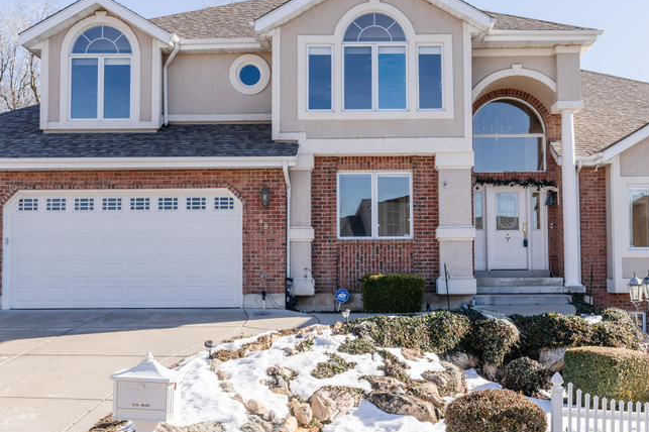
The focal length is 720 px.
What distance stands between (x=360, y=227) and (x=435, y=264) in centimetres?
175

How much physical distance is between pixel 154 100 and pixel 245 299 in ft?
16.0

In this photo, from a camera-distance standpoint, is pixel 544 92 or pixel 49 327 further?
pixel 544 92

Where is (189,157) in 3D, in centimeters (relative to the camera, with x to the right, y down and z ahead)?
(-268, -115, 1409)

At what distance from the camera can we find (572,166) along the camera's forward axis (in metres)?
15.9

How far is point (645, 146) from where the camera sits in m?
15.7

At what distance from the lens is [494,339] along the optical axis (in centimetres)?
1187

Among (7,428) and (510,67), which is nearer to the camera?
(7,428)

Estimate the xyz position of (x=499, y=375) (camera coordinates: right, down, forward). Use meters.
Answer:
(2.78, 2.55, 11.56)

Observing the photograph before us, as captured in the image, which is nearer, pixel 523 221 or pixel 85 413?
pixel 85 413

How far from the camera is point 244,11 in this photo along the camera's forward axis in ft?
60.2

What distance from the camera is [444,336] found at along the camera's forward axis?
11687 mm

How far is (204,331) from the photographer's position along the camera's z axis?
12.1 m

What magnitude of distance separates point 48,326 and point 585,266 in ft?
37.0

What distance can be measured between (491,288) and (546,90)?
183 inches

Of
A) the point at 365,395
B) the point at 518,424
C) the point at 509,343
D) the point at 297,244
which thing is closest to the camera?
the point at 518,424

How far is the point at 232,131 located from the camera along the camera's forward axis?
15663 mm

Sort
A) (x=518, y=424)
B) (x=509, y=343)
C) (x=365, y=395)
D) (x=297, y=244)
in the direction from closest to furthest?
(x=518, y=424)
(x=365, y=395)
(x=509, y=343)
(x=297, y=244)

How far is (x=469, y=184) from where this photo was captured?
49.8 ft

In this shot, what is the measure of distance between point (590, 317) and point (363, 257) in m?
4.60

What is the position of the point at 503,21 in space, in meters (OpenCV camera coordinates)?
(4.04, -4.40, 16.26)

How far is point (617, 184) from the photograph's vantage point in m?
15.7

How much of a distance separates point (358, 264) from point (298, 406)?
6827mm
